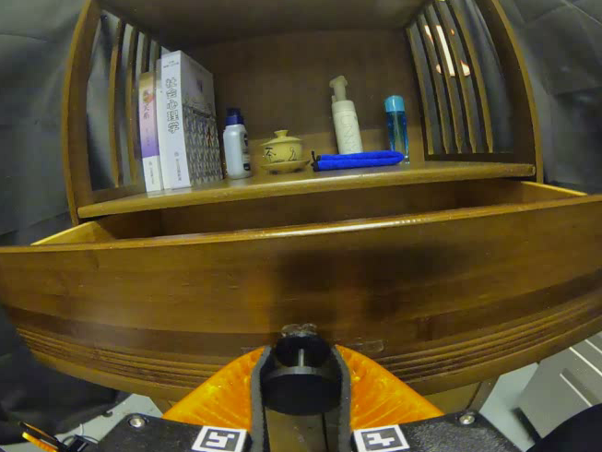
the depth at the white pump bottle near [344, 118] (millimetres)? Looking through the camera, the white pump bottle near [344, 118] is about 501 mm away.
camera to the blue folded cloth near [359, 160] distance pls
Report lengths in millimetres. Seen from the camera, the blue folded cloth near [359, 160] lies at a depth of 445 mm.
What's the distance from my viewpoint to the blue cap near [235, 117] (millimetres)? The blue cap near [235, 117] has a depth from the camera of 472 mm.
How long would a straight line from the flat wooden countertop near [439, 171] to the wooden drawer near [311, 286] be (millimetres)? The distance separating the flat wooden countertop near [439, 171] and the wooden drawer near [311, 286] is roughly 204 mm.
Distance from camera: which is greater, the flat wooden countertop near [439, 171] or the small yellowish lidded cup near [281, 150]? Checking the flat wooden countertop near [439, 171] against the small yellowish lidded cup near [281, 150], the farther from the camera turns out to be the small yellowish lidded cup.
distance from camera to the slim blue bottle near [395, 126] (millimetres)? The slim blue bottle near [395, 126] is at a depth of 493 mm.
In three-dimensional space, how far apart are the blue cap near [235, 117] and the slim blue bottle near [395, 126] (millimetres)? Between the blue cap near [235, 117] and the slim blue bottle near [395, 126], the distance is 280 mm.
